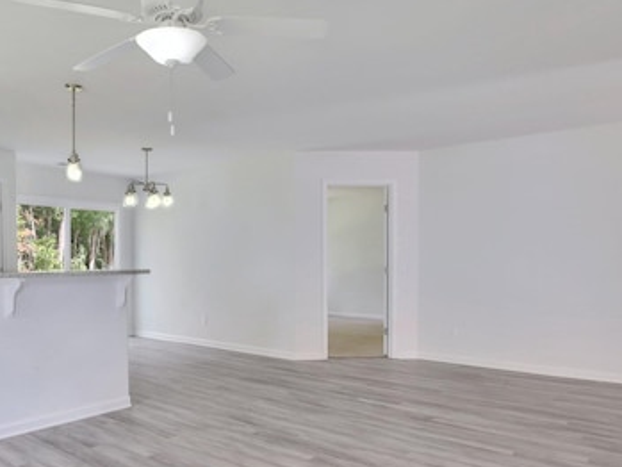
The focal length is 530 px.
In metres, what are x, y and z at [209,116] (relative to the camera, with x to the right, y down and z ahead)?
(-0.97, -1.08, 4.94)

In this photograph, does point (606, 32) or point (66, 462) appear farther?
point (606, 32)

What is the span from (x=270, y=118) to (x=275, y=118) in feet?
0.17

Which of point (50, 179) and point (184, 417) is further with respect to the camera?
point (50, 179)

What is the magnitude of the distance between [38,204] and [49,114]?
2.93 metres

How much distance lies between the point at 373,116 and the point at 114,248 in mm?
4976

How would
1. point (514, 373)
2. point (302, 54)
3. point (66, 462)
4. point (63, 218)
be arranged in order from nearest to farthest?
point (66, 462), point (302, 54), point (514, 373), point (63, 218)

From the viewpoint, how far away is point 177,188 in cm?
798

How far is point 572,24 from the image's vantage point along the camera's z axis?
11.2 feet

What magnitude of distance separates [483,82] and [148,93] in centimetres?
253

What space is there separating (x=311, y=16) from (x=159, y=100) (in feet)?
5.97

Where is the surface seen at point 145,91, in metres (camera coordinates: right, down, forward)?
(-1.32, -1.11, 4.10)

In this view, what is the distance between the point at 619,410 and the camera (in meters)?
4.74

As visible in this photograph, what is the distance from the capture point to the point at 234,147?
6451 mm

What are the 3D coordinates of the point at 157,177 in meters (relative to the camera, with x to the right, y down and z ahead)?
(-2.45, -0.89, 8.23)

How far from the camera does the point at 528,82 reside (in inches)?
174

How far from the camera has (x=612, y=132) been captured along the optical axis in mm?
5963

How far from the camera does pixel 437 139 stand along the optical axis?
6363mm

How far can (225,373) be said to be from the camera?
567cm

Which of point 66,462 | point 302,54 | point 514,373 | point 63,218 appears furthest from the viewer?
point 63,218

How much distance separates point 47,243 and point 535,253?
6236 mm

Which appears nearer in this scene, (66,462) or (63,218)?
(66,462)

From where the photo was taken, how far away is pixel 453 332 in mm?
6706
